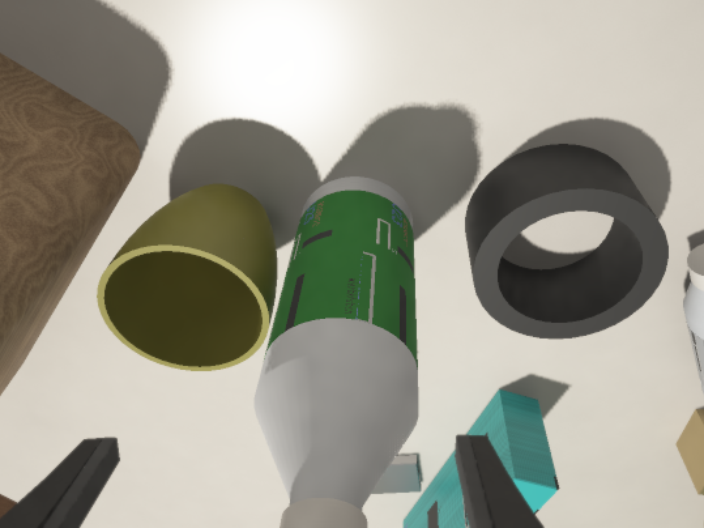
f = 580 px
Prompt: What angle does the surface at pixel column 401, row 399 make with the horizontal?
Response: 61 deg.

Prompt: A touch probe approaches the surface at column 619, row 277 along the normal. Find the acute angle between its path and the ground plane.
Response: 0 deg.

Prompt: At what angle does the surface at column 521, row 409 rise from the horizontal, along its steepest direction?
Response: 90 deg.

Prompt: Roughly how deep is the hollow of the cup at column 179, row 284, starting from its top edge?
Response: 3 in.

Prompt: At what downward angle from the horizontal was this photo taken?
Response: 51 deg.

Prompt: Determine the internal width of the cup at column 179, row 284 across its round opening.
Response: 3 in.

